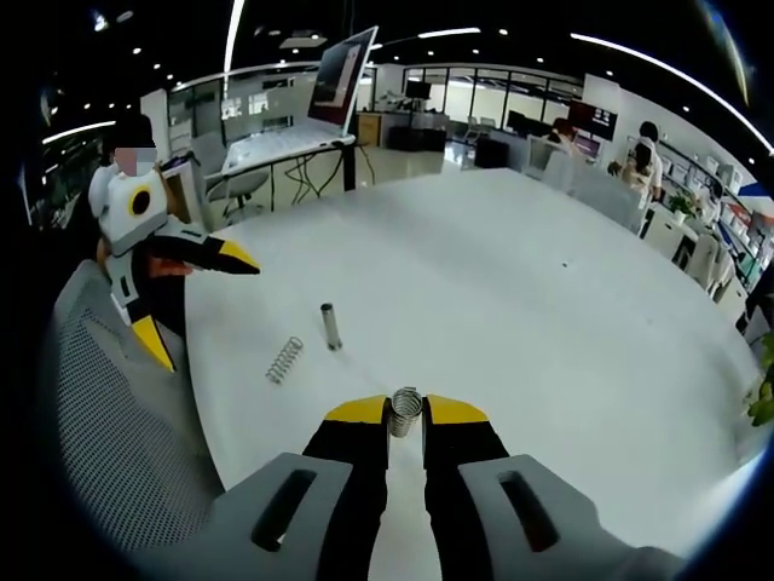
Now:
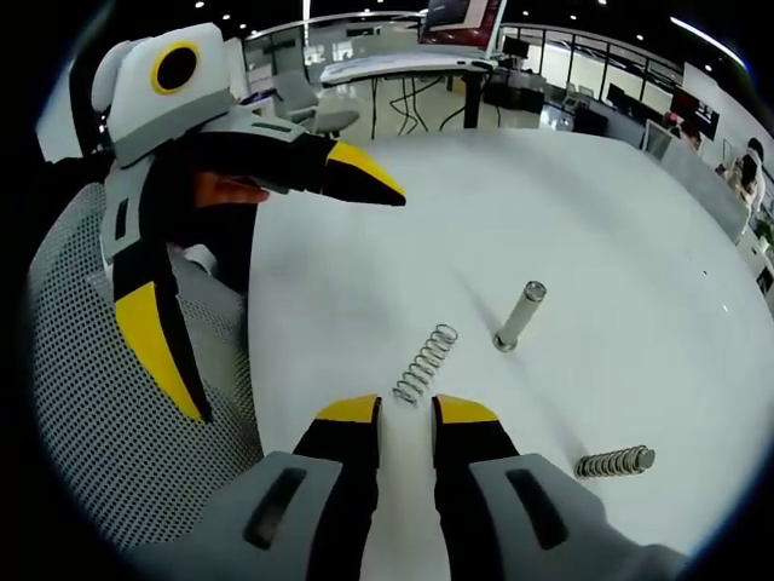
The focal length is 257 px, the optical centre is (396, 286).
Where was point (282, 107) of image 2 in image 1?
[199, 171]
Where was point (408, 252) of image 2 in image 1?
[280, 300]
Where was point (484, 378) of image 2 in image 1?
[322, 367]
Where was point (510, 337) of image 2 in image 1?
[335, 340]
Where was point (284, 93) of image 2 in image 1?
[201, 157]
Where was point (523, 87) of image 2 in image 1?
[425, 128]
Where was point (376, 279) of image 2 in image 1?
[261, 319]
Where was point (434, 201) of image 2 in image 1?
[301, 262]
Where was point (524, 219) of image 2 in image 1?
[365, 264]
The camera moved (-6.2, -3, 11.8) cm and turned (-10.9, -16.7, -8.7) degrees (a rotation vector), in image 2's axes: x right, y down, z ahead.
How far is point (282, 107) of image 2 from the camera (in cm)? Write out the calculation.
In image 1: (199, 171)
Lens distortion: too large to triangulate
Depth ≈ 141.4 cm
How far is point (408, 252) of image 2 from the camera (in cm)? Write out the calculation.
In image 1: (280, 300)
Lens distortion: too large to triangulate
Depth ≈ 21.5 cm
